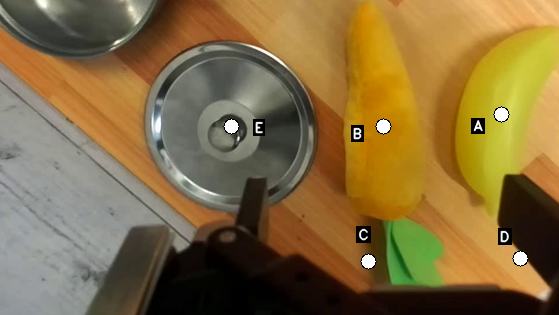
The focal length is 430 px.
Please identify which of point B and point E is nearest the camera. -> point B
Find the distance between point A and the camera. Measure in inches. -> 7.4 inches
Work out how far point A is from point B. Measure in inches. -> 2.1 inches
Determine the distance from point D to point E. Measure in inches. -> 7.1 inches
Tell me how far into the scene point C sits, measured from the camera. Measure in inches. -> 10.2 inches
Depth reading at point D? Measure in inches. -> 9.3 inches
